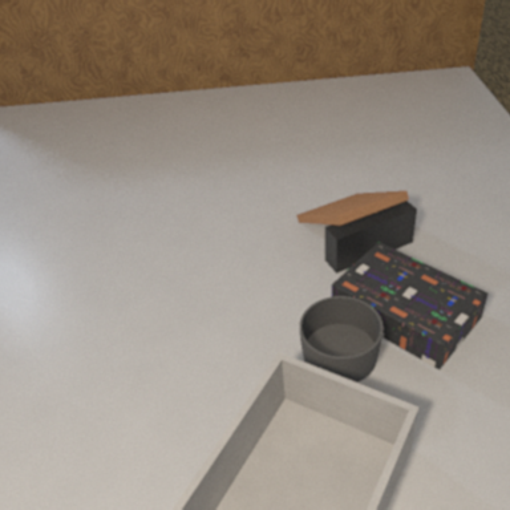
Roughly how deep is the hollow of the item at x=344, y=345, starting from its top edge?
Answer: 4.4cm.
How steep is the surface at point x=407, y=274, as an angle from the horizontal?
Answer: 0°.
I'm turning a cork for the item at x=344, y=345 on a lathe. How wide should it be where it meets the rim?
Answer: 8.9cm.
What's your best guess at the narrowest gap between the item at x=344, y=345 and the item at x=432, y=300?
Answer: 0.5cm.
